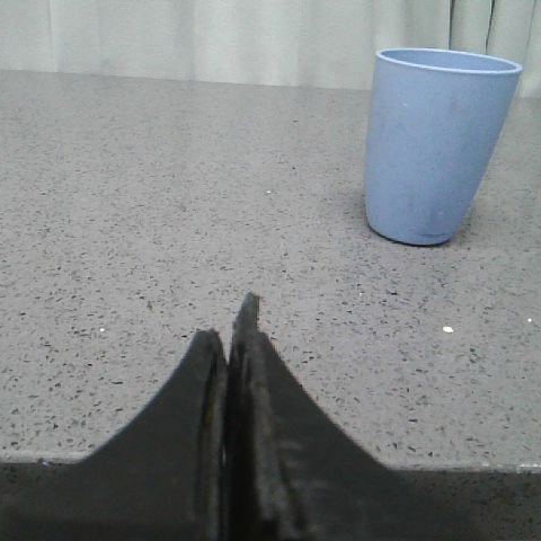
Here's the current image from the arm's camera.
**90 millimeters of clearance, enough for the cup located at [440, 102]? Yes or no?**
yes

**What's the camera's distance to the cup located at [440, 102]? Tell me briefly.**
In camera coordinates, the cup located at [440, 102] has a depth of 286 millimeters.

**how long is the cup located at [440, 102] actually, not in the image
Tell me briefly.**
In real life, the cup located at [440, 102] is about 120 millimeters long.

